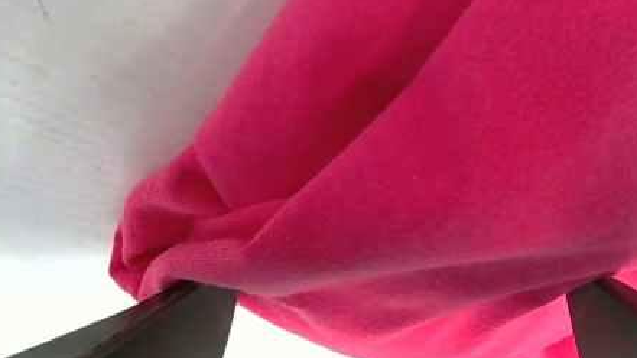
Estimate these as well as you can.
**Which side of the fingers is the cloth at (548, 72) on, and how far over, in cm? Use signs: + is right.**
+2.3

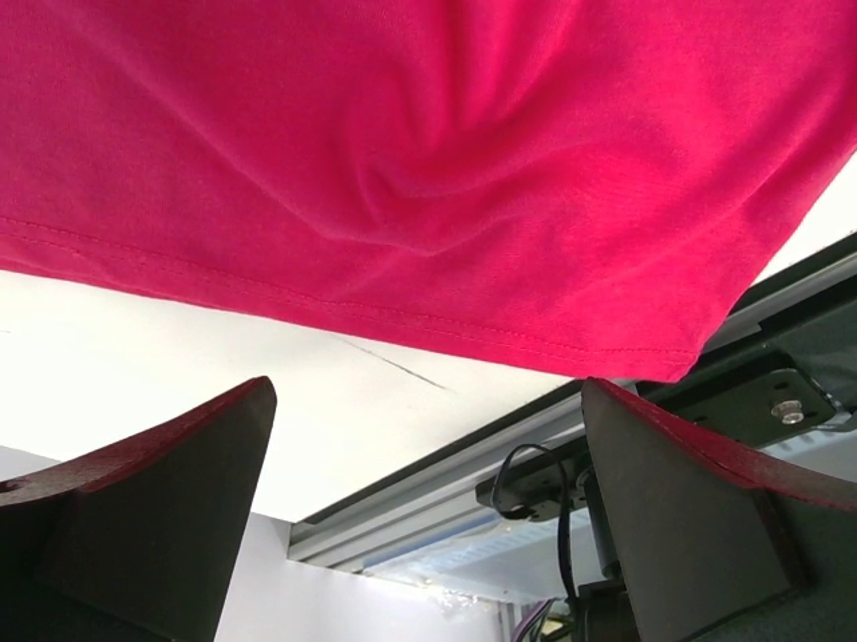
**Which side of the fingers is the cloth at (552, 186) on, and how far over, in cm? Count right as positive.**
+4.0

